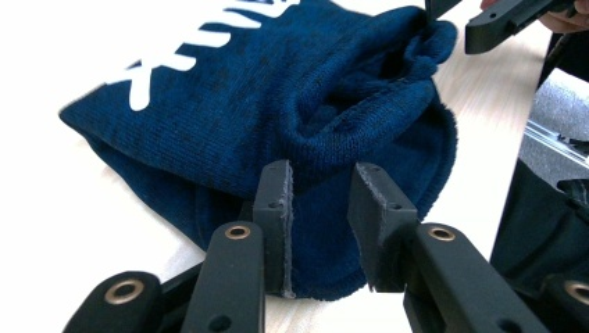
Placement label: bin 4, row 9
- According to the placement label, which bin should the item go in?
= Bin 4
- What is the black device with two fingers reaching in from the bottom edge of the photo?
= It is a gripper.
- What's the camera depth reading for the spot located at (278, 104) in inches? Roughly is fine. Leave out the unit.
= 5
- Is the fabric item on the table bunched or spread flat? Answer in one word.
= Bunched
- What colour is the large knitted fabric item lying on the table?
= The knitted fabric item is dark blue.
